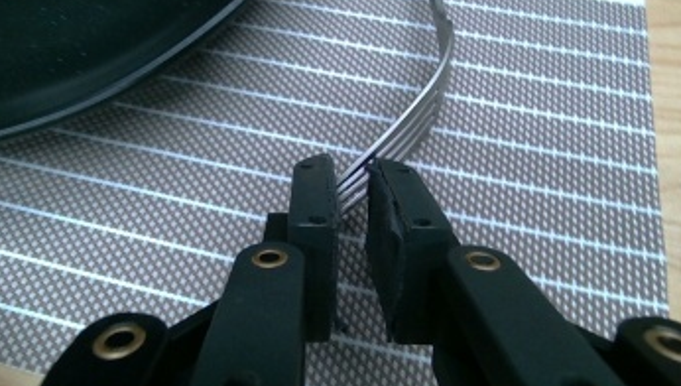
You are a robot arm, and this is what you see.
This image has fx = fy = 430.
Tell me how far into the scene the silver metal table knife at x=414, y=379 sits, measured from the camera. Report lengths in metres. I can't spot any silver metal table knife.
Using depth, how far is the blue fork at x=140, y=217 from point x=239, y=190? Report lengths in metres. There isn't a blue fork in this view.
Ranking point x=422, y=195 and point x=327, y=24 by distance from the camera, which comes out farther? Point x=327, y=24 is the more distant one.
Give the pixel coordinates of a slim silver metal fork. x=426, y=91
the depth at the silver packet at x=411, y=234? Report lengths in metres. This photo doesn't show any silver packet.
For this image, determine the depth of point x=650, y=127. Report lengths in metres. Depth: 0.132 metres.
